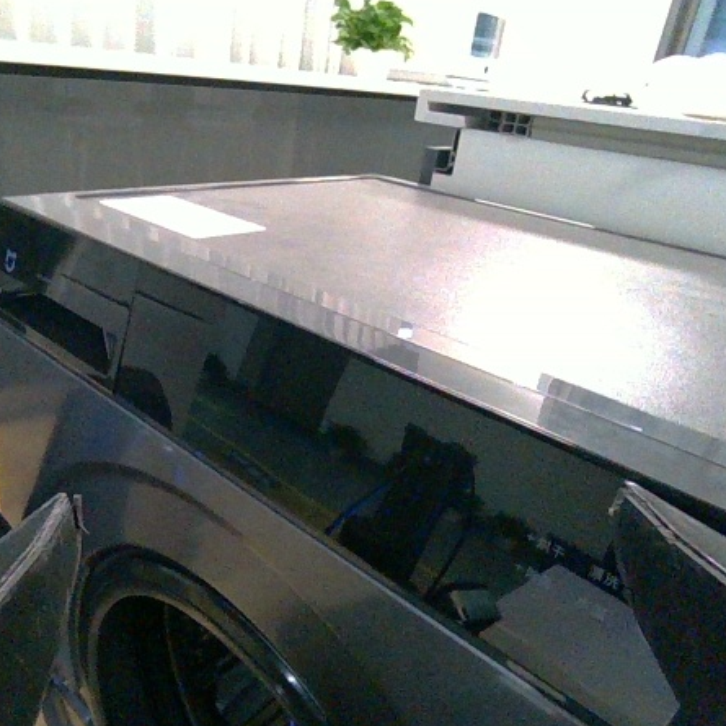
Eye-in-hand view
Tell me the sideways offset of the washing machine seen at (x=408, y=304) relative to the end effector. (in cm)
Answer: Right by 6.7 centimetres
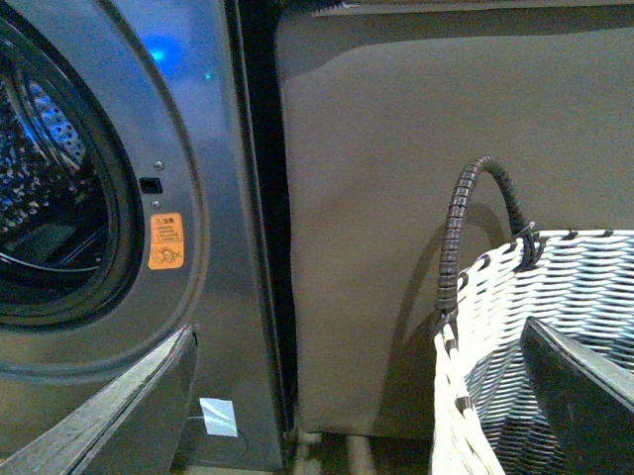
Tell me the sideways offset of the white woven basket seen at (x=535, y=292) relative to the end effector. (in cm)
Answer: Right by 19.1 centimetres
